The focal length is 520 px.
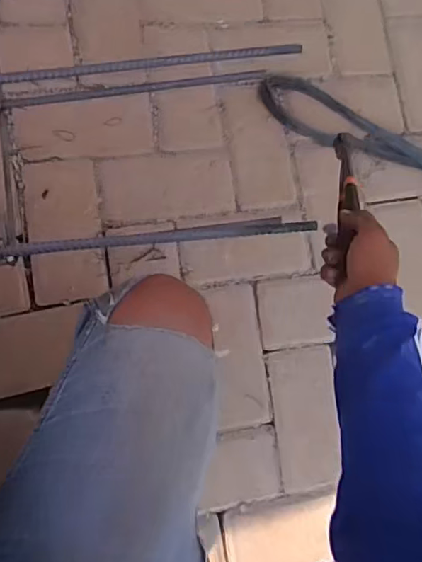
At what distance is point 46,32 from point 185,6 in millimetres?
230

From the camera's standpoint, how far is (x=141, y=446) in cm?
48.2

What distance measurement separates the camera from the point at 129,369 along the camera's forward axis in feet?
1.62

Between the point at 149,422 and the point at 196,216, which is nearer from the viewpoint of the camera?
the point at 149,422

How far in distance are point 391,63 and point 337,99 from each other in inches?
4.90

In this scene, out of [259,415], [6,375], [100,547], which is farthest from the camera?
[259,415]

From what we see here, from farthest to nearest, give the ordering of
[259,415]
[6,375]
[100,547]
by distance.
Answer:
[259,415] > [6,375] > [100,547]

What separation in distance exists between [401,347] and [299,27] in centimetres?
61.1

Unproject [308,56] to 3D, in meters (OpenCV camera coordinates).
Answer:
(0.163, -0.376, 0.844)

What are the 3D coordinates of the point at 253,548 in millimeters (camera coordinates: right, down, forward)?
(58, 381, 809)

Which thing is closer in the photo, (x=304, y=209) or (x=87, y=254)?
(x=87, y=254)

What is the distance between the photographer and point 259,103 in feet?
2.72

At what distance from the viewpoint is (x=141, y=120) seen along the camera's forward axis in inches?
30.84

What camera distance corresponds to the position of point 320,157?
858 millimetres

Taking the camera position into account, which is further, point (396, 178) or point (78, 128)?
point (396, 178)

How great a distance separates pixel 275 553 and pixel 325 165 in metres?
0.59

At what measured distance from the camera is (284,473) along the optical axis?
832mm

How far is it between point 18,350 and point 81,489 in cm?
32.4

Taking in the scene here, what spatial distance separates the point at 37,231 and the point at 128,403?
0.36m

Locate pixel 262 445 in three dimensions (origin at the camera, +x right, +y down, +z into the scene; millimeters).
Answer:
(75, 243, 828)

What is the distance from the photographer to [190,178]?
2.639 ft

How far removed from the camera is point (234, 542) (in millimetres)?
806

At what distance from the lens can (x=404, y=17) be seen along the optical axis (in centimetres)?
89.6
